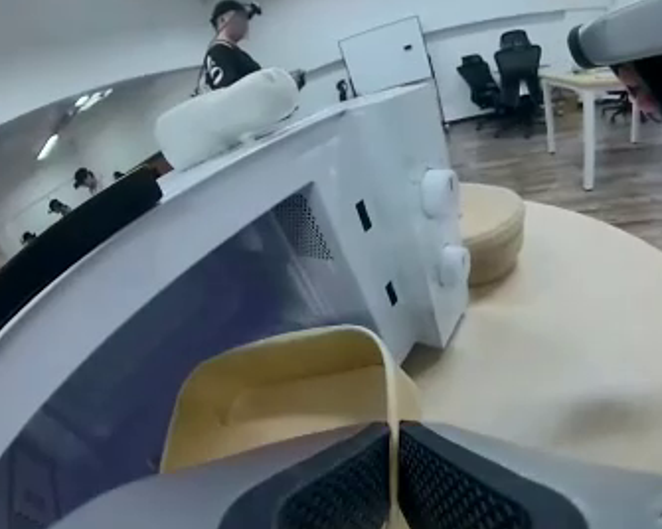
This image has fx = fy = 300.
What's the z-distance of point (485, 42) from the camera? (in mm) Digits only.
3347

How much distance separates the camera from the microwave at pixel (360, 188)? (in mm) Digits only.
212

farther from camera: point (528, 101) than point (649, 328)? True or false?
True.

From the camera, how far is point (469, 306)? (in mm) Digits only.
338

